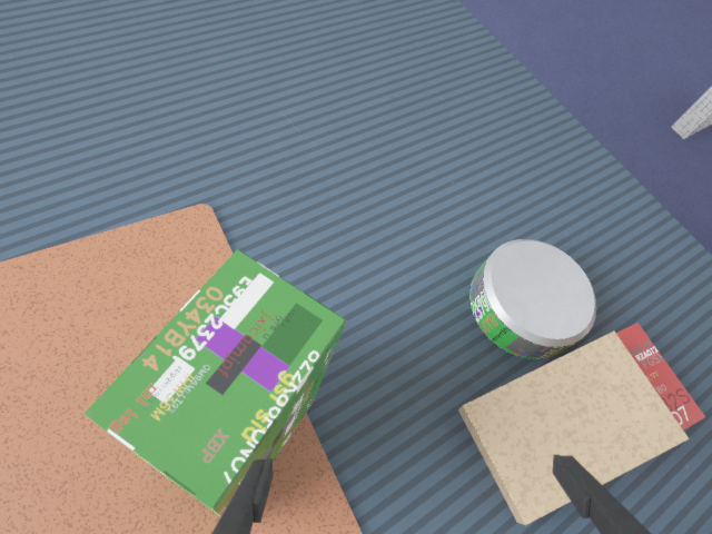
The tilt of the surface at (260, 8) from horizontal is 0°.
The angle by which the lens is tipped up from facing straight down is 31°.
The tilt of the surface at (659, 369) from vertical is 90°.
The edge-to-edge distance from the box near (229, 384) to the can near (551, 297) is 134 mm.
